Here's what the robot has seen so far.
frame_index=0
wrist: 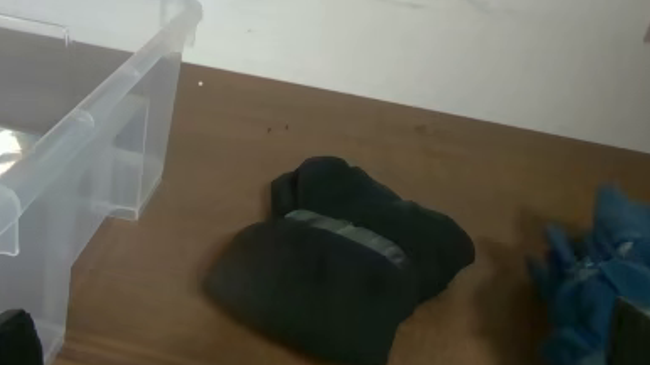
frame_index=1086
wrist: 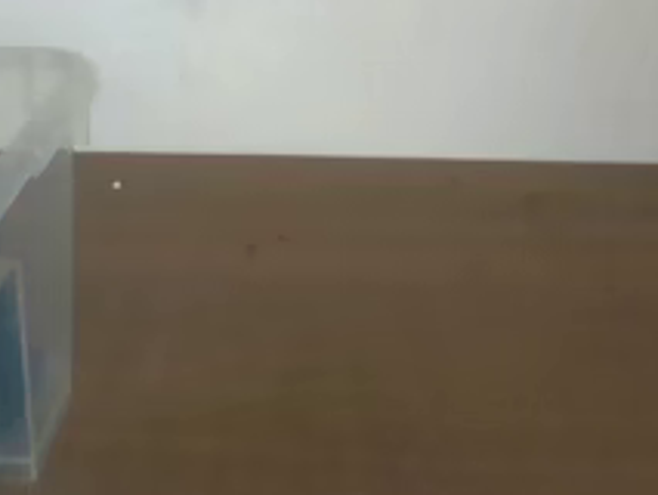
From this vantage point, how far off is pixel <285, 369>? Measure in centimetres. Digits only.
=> 43.5
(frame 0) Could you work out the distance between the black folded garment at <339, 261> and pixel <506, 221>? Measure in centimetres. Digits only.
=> 21.7
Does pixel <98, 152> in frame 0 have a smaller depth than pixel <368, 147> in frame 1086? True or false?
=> True
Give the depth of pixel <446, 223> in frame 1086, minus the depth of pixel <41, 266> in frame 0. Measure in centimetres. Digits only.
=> 33.5
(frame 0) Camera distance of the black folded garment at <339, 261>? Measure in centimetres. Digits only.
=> 31.3
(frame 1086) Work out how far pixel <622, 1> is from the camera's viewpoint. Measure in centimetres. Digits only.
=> 60.5
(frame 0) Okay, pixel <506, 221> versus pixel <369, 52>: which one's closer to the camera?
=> pixel <506, 221>
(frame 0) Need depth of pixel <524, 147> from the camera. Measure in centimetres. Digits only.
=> 61.3
